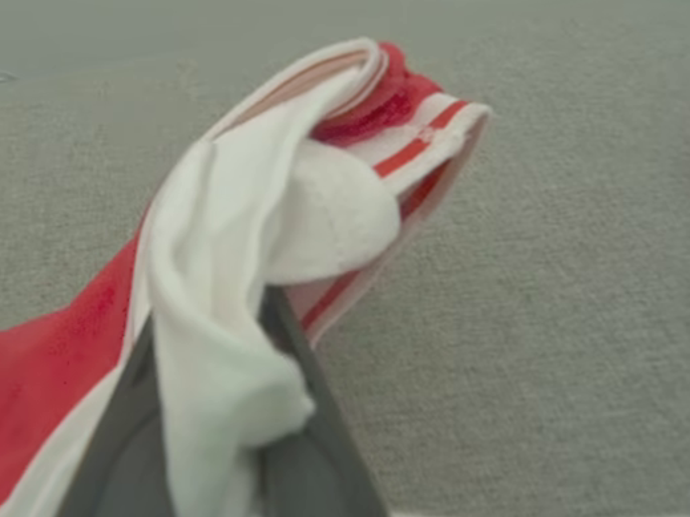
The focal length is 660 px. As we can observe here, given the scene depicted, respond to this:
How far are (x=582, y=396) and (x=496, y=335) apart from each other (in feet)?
0.084

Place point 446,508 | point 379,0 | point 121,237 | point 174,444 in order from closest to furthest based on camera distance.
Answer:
point 174,444 < point 446,508 < point 121,237 < point 379,0

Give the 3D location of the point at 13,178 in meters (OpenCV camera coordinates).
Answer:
(-0.133, -0.032, 0.245)

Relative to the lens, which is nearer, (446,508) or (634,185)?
(446,508)

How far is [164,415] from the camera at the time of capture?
0.236 ft

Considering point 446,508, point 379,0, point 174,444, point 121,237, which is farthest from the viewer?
point 379,0

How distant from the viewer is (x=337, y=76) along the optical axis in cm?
11.8

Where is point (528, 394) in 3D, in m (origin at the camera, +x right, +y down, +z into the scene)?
(0.045, 0.034, 0.182)

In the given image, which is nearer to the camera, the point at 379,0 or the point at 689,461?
the point at 689,461

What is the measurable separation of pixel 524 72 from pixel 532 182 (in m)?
0.079

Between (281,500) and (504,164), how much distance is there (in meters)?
0.199

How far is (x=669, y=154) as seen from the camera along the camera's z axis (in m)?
0.255

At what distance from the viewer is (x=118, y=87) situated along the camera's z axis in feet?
1.000

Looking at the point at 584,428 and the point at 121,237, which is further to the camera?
the point at 121,237

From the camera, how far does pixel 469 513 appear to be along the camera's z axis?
159mm

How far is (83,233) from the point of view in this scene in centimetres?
21.9

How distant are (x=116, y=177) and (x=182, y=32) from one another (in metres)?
0.400

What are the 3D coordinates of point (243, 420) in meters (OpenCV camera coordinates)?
(-0.011, 0.018, 0.072)

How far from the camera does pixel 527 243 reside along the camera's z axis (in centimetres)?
22.0

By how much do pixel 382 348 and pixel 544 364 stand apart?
4.1 centimetres

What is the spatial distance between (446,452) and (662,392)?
0.057m

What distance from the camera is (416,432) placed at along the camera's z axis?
17.2cm

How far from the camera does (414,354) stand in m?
0.188
